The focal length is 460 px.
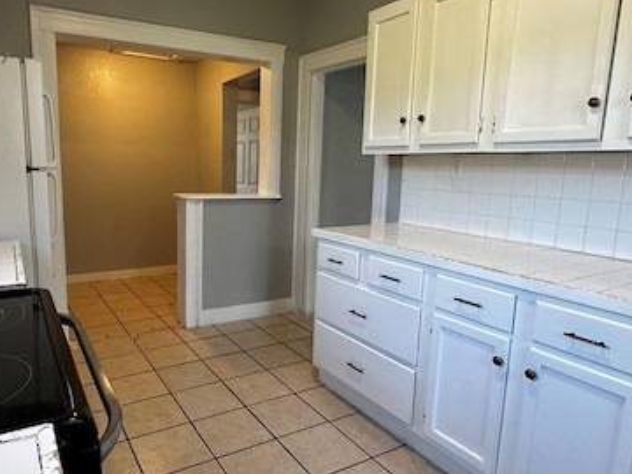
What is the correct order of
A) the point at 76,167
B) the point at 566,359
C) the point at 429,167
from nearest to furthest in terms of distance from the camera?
the point at 566,359 → the point at 429,167 → the point at 76,167

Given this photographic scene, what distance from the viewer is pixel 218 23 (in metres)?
3.14

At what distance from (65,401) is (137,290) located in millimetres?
3775

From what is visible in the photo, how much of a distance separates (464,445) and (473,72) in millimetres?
1511

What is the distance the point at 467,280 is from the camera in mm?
1795

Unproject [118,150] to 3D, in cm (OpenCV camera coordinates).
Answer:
(-206, -90, 450)

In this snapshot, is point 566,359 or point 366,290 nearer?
point 566,359

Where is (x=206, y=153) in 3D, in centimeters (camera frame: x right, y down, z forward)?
(-125, -92, 498)

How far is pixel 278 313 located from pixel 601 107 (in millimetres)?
2680

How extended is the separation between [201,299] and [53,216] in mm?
1242

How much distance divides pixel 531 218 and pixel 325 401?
134 centimetres

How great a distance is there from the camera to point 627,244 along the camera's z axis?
192cm

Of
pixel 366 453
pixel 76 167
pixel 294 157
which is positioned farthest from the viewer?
pixel 76 167

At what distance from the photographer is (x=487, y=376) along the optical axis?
176cm

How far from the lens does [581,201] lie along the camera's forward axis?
6.69 ft

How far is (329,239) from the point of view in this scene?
7.91 feet

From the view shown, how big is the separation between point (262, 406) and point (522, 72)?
1.91 m

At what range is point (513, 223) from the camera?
2273mm

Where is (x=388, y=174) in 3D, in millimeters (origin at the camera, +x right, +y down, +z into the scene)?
(430, -394, 3008)

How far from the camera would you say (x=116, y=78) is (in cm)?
438

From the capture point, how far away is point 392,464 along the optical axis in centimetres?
202

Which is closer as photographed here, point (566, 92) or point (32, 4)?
point (566, 92)

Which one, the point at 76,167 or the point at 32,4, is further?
the point at 76,167
